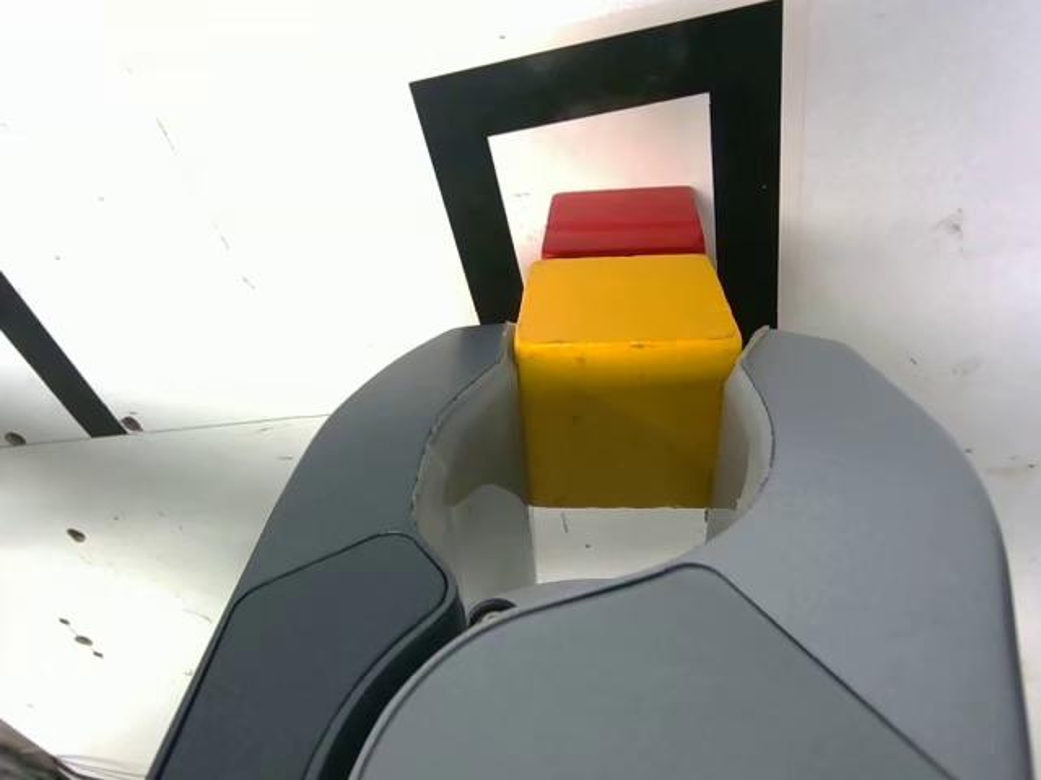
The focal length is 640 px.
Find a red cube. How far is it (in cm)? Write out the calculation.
Position in the image: (622, 221)
Edge pixels: (547, 224), (700, 219)
Size in the image = √((700 - 547)² + (224 - 219)²) = 153 px
Actual size ≈ 3.9 cm
Depth = focal length · actual size / size in the image = 640 · 3.9 / 153 = 16.3 cm
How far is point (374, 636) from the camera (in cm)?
6.5
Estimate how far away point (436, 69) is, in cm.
17.1
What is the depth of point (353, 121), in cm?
18.2
